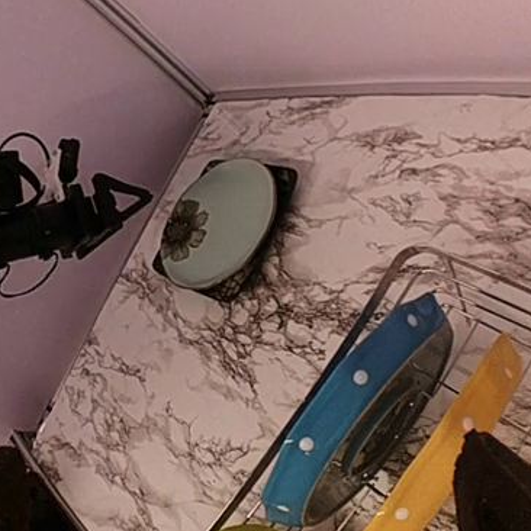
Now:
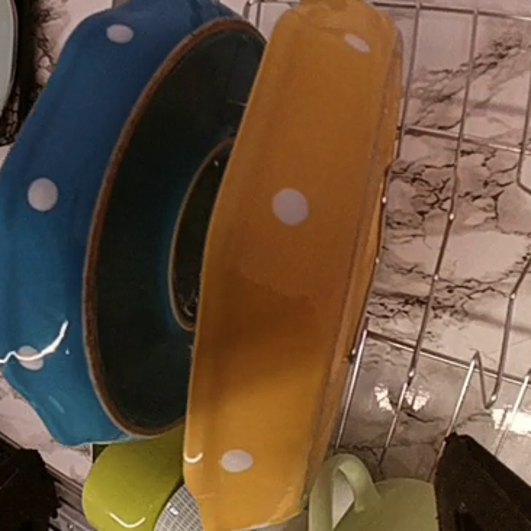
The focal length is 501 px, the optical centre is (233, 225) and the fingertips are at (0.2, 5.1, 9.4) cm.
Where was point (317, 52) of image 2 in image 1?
[495, 373]
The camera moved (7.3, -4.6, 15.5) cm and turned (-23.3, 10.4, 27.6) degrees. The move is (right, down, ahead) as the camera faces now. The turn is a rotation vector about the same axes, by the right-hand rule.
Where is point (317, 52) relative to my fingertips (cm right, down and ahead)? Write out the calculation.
Match in image 1: (495, 373)
Lens distortion: too large to triangulate
Estimated depth ~ 10.0 cm
Right of the camera = (x - centre x) * depth / focal length = (317 - 233) * 10.0 / 501 = 1.7 cm
Down from the camera = (y - centre y) * depth / focal length = (52 - 225) * 10.0 / 501 = -3.5 cm
Offset = (right, down, depth) - fingertips = (1.7, -3.5, 10.0) - (0.2, 5.1, 9.4) = (1.5, -8.6, 0.6) cm
Would the fingertips close on that exact spot? no
